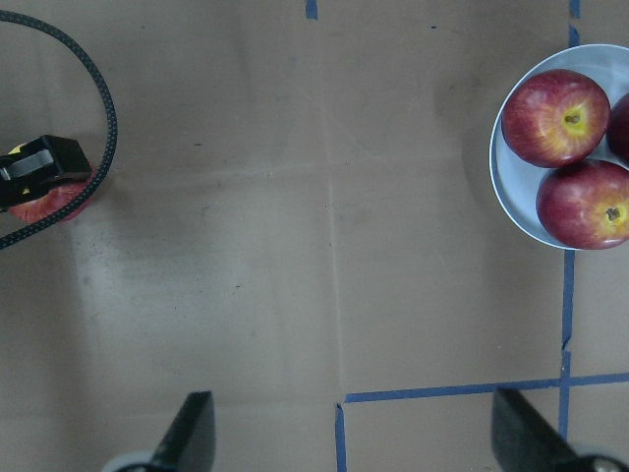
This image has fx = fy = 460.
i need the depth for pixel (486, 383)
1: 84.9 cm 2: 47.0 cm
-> 2: 47.0 cm
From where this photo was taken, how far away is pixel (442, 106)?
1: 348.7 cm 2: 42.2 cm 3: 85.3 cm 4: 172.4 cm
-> 2: 42.2 cm
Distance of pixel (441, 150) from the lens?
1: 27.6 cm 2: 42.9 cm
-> 2: 42.9 cm
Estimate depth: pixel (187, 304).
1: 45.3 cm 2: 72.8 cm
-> 1: 45.3 cm
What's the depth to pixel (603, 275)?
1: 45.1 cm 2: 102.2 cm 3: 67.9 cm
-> 1: 45.1 cm
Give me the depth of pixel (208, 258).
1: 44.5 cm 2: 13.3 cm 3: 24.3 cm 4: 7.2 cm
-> 1: 44.5 cm
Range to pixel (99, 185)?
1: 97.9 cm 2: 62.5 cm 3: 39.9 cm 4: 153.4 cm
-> 3: 39.9 cm
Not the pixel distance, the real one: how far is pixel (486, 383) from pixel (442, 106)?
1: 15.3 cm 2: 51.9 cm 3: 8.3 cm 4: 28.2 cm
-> 4: 28.2 cm
